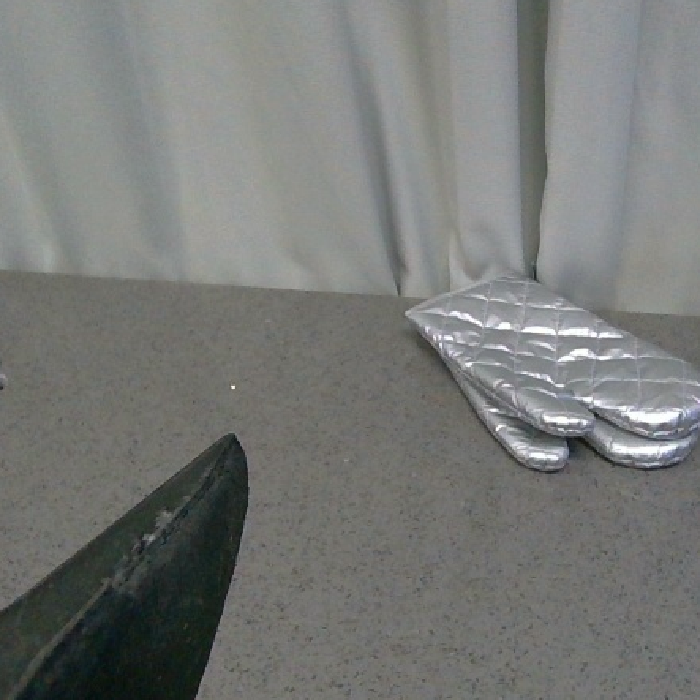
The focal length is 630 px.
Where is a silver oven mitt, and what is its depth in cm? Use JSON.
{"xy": [544, 359], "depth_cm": 55.6}
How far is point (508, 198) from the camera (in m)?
0.63
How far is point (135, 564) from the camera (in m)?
0.07
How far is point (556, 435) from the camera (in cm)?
47.0
